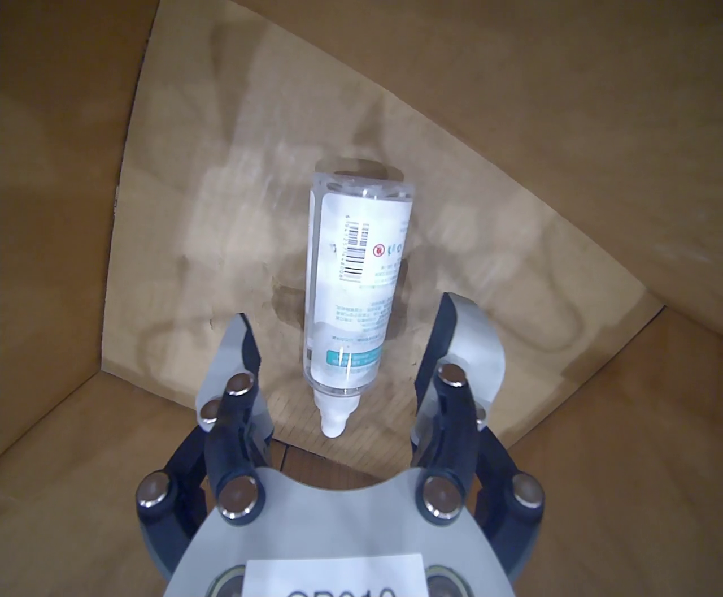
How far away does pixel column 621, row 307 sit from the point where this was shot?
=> Pixel column 621, row 307 sits about 6.0 inches away.
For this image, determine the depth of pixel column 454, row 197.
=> Somewhere near 5.0 inches.
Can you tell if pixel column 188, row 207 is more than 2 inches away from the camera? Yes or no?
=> Yes.
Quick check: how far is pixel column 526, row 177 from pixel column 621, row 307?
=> About 4.1 inches apart.
